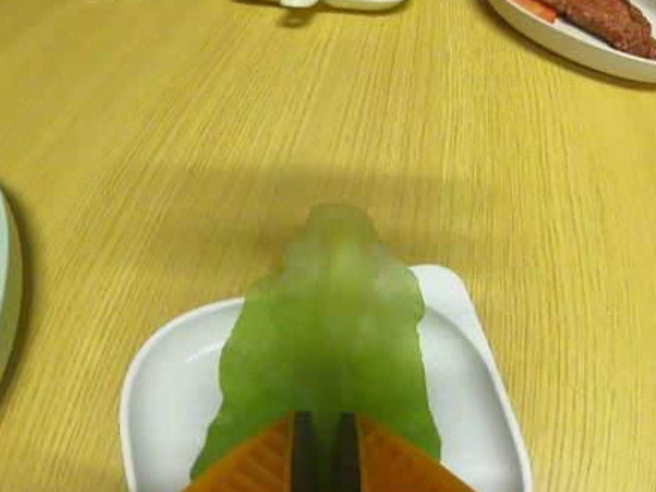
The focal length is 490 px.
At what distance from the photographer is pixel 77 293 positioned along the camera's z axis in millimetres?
201

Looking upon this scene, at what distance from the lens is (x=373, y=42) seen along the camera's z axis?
30.7cm

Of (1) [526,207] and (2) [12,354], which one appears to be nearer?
(2) [12,354]

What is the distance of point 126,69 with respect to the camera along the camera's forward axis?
11.80 inches

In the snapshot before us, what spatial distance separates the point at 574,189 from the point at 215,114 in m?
0.20

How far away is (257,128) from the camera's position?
25.9 centimetres

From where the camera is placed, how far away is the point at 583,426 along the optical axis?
15.9 cm

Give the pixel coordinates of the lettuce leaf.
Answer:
[331,327]

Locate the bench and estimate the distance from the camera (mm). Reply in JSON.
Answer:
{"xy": [258, 116], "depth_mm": 264}

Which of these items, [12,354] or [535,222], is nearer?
[12,354]

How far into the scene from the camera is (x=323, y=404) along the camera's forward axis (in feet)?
0.47

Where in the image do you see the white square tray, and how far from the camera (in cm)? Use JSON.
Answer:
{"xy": [482, 387], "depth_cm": 16.9}

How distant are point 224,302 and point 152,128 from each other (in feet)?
0.46

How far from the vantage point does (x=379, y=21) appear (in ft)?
1.06

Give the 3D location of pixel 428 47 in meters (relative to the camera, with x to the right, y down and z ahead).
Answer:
(0.068, -0.154, 0.303)

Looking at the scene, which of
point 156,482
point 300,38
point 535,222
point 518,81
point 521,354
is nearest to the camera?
point 156,482

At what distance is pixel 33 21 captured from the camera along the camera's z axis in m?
0.36

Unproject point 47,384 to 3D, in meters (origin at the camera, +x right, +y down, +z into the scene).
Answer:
(-0.117, 0.068, 0.175)

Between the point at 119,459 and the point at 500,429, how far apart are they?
141mm

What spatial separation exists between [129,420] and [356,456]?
0.291ft
